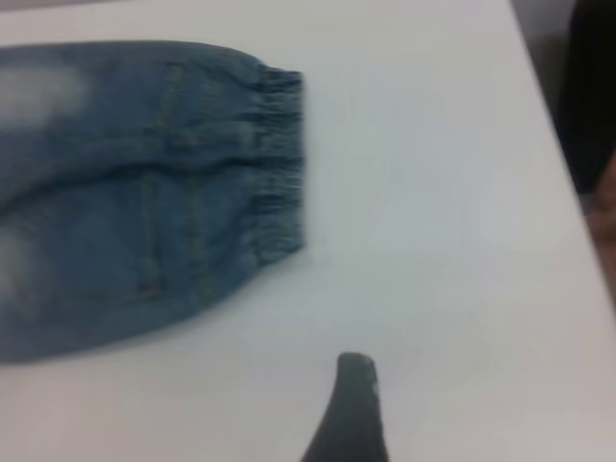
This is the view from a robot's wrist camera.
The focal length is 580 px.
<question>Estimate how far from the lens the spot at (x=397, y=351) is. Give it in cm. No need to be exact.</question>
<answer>About 44 cm.</answer>
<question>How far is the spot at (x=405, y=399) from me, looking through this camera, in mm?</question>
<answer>About 414 mm.</answer>
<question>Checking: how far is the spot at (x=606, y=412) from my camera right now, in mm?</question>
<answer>About 399 mm.</answer>
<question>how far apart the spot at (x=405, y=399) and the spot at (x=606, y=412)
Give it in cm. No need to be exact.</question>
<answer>About 13 cm.</answer>
